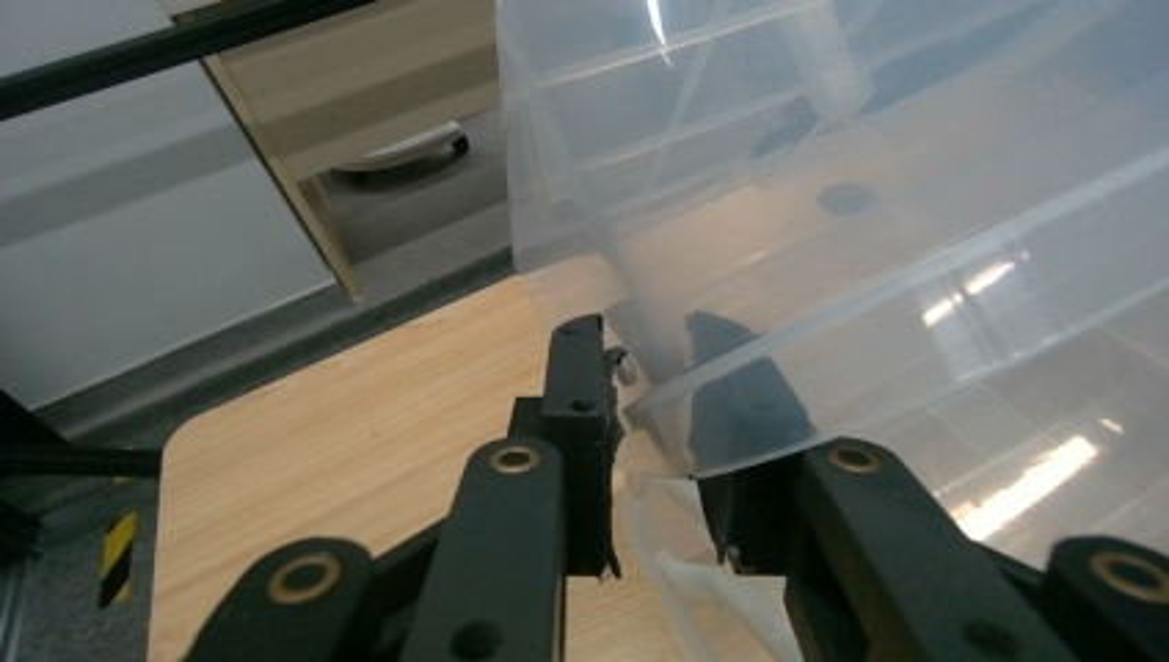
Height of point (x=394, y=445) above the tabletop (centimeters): 0.0
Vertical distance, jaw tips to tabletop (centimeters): 21.4
